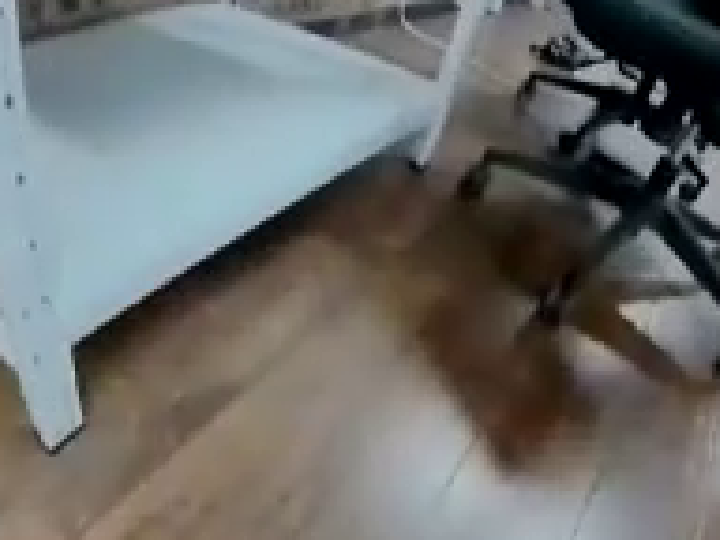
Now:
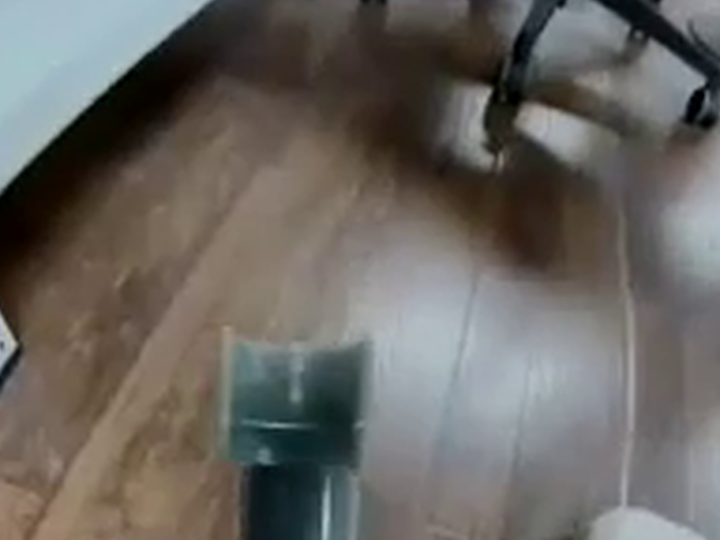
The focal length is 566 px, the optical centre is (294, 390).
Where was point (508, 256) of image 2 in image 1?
[492, 461]
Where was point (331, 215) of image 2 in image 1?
[361, 386]
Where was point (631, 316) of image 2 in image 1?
[579, 537]
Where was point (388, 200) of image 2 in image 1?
[412, 386]
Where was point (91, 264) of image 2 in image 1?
[158, 370]
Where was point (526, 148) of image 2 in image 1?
[548, 367]
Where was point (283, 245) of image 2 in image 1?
[310, 403]
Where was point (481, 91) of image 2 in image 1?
[527, 307]
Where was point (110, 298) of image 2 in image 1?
[165, 405]
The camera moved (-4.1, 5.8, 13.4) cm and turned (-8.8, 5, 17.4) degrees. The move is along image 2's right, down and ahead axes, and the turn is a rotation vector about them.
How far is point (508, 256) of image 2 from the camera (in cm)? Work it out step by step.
In image 1: (492, 461)
Lens distortion: too large to triangulate
Depth by eye ≈ 56.6 cm
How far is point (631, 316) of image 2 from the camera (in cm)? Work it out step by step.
In image 1: (579, 537)
Lens distortion: too large to triangulate
Depth by eye ≈ 53.5 cm
